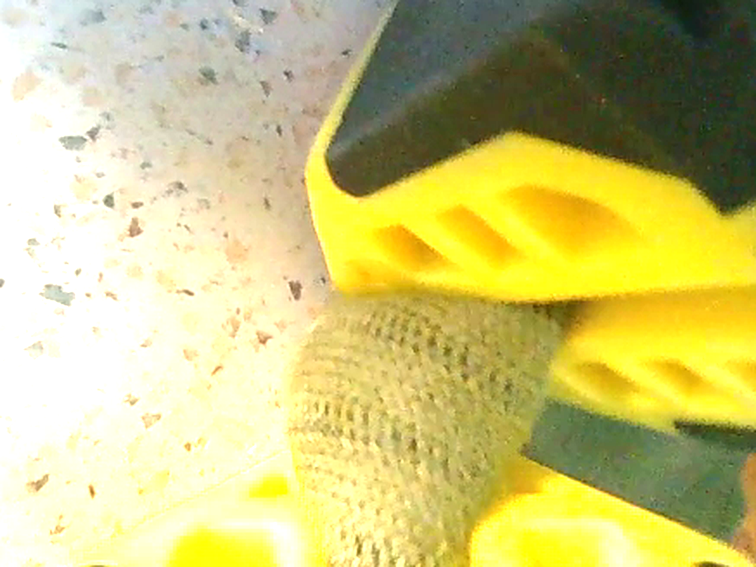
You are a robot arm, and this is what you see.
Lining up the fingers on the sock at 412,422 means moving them 0.0 inches right and 0.9 inches up.
